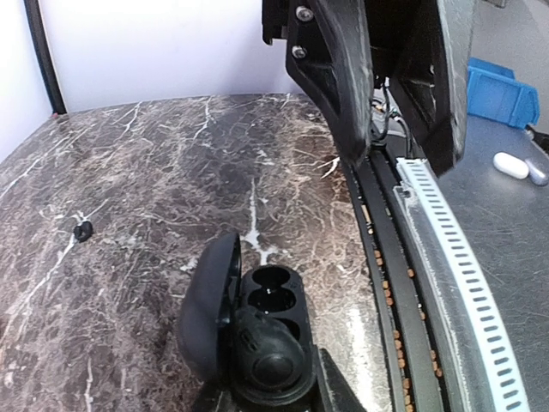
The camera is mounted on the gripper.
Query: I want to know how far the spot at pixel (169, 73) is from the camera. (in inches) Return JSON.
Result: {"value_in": 25.6}
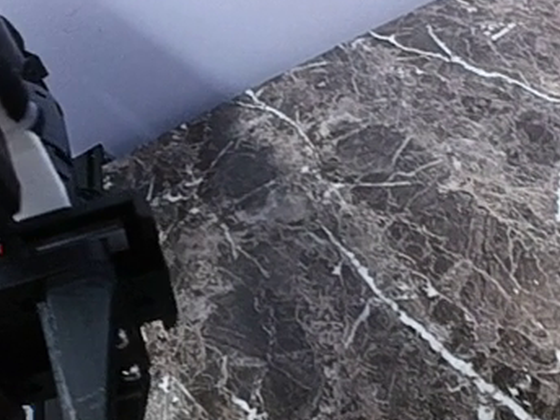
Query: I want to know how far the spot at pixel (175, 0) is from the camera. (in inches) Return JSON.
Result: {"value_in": 23.7}
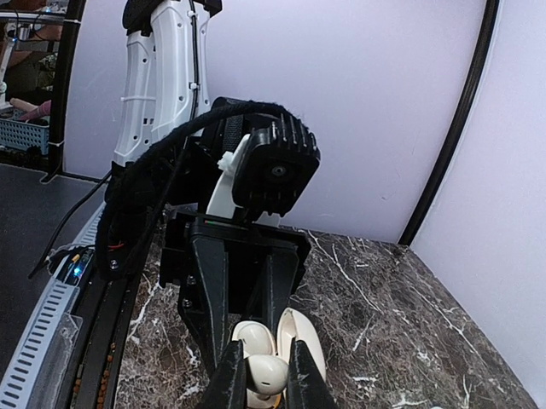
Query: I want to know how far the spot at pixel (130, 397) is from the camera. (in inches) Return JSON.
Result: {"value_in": 9.4}
